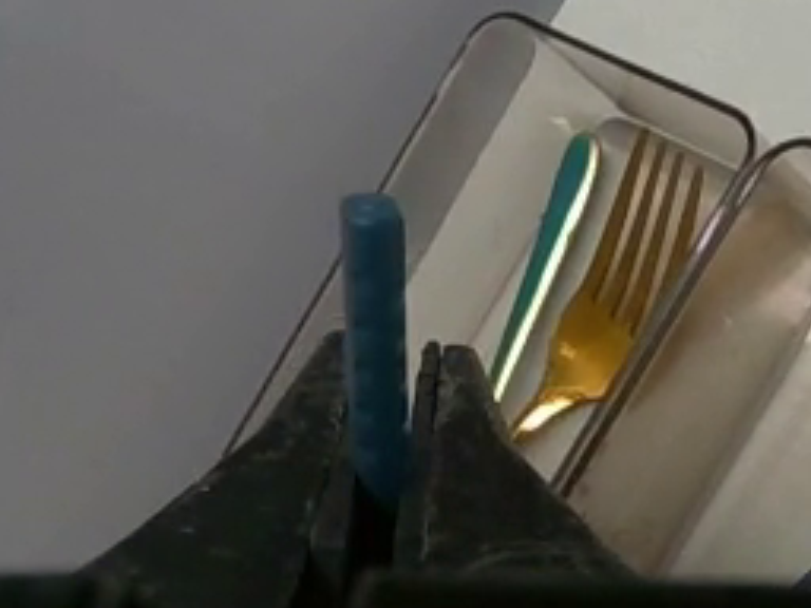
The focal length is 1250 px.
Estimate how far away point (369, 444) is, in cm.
10.4
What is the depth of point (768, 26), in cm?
31.2
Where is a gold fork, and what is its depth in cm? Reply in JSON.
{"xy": [635, 264], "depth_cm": 30.3}
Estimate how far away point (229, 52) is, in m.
0.322
